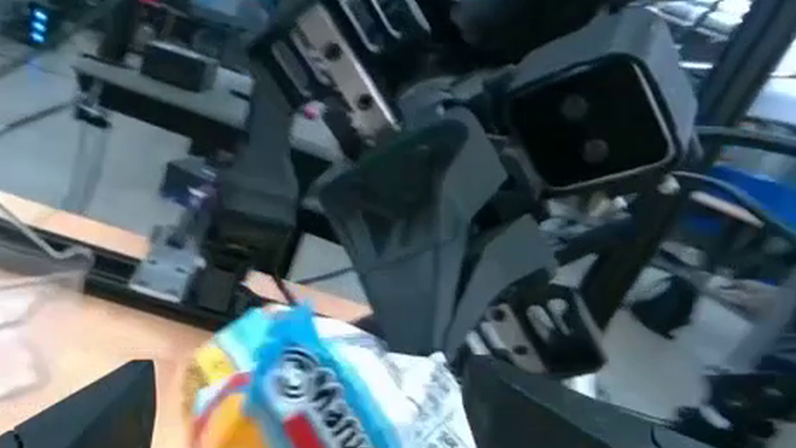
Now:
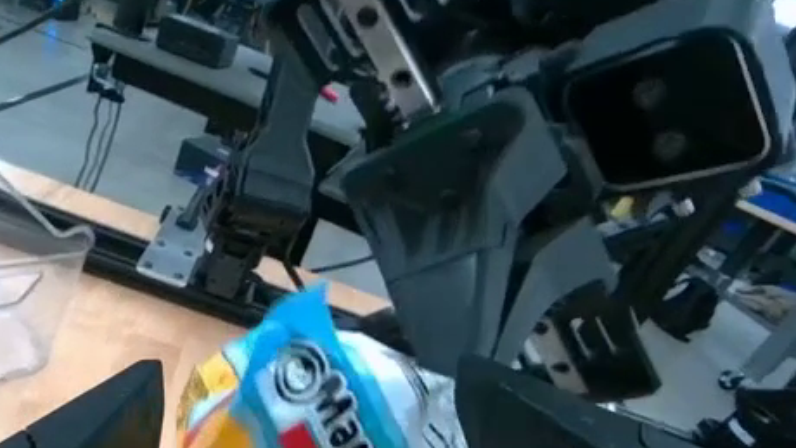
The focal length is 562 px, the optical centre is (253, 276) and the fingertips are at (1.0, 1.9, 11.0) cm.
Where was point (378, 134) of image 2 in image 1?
[347, 150]
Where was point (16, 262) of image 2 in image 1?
[16, 283]
